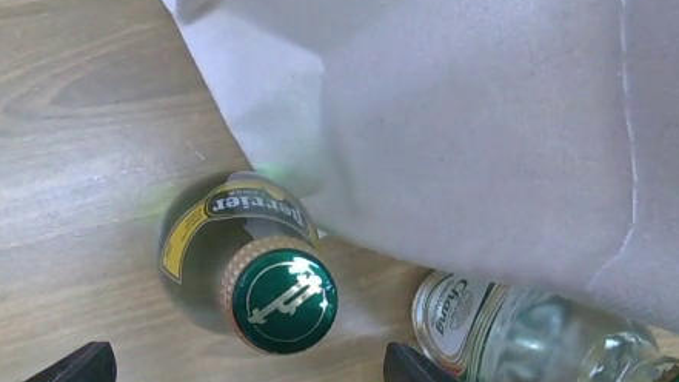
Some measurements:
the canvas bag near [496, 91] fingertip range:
0.08 meters
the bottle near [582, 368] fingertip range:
0.13 meters
